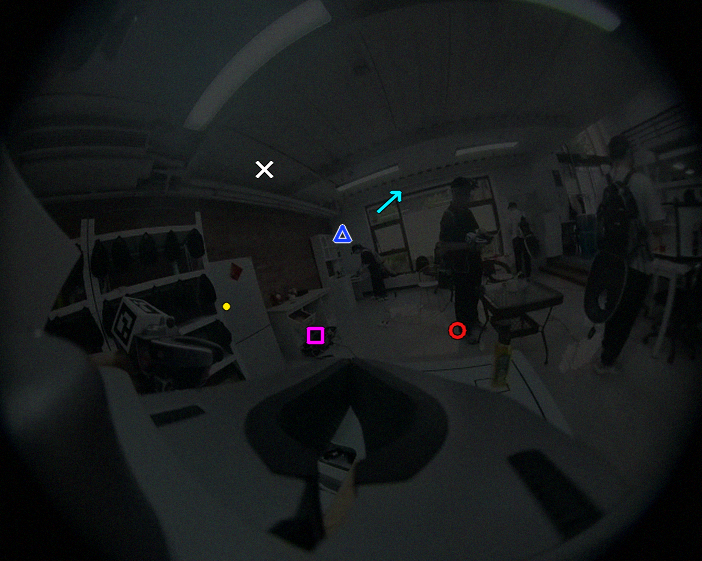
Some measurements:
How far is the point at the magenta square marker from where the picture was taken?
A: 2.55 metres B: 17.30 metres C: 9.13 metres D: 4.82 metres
A

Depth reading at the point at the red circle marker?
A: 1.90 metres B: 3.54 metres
A

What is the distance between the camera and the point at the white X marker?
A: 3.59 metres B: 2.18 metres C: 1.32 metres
B

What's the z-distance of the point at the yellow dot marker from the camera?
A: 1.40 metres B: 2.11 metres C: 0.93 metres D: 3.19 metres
A

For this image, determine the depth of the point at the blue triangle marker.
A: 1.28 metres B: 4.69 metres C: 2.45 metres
B

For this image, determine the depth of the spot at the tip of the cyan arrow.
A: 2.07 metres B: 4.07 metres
B

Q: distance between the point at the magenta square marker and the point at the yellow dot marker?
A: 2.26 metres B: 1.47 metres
B

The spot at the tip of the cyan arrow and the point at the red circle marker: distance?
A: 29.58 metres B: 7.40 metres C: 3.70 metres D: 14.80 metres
C

